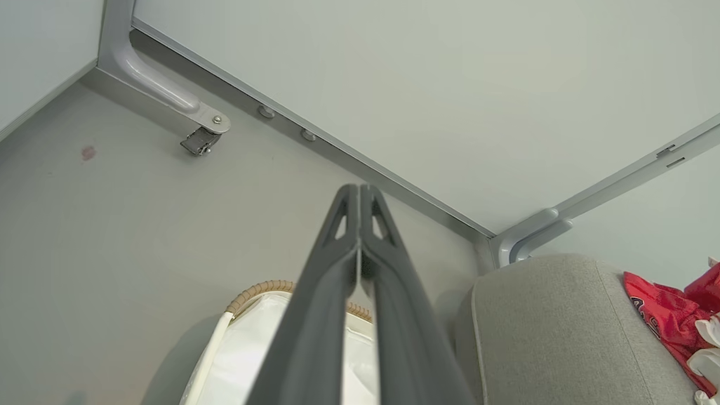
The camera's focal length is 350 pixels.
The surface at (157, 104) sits 59.2 centimeters from the camera.
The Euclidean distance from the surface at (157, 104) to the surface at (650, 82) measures 87.8 centimeters.
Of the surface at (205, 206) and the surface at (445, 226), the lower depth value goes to the surface at (205, 206).
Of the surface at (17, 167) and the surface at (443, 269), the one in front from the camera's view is the surface at (17, 167).
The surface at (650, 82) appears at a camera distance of 58.3 centimeters.
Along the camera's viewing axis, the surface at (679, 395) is 42.8 centimeters out.
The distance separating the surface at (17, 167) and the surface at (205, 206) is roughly 25.1 centimeters.
